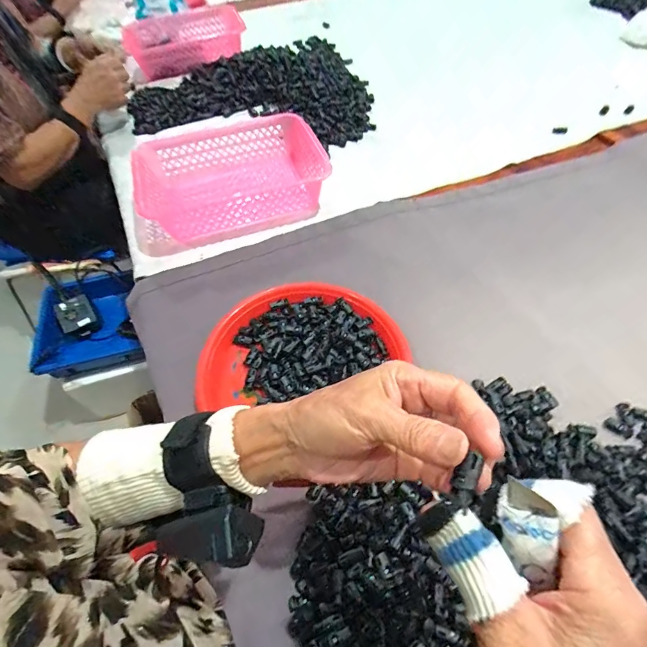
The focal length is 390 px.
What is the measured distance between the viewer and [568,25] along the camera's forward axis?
3.323 feet

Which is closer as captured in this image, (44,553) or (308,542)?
(44,553)

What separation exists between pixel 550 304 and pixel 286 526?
1.547 feet

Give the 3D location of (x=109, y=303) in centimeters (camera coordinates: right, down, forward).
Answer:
(-53.5, -4.9, 96.6)

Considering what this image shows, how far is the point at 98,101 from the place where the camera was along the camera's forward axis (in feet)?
2.779

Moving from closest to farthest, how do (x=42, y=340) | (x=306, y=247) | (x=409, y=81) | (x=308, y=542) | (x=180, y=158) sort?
1. (x=308, y=542)
2. (x=306, y=247)
3. (x=180, y=158)
4. (x=42, y=340)
5. (x=409, y=81)

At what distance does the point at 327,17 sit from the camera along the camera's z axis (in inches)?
46.79

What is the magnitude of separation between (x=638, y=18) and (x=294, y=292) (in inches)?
48.32

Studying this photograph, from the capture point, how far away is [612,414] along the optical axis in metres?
0.450

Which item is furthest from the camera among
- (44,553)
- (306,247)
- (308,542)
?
(306,247)

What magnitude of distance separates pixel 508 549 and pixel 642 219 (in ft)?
2.229

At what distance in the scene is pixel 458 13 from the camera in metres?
1.007

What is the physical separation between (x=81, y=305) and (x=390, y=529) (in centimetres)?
86.7

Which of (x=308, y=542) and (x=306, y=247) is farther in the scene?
(x=306, y=247)

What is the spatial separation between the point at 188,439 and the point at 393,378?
0.140 m

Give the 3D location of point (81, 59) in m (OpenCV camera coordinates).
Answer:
(-0.531, -0.579, 0.846)

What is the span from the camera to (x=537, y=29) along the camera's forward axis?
3.229 ft

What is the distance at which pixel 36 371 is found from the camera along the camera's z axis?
2.676 ft

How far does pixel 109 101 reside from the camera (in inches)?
33.47

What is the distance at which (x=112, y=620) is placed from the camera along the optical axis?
0.892ft

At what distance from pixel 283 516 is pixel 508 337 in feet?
1.292

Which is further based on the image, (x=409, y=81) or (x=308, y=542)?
(x=409, y=81)

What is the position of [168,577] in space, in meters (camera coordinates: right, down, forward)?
(-0.135, 0.221, 0.335)
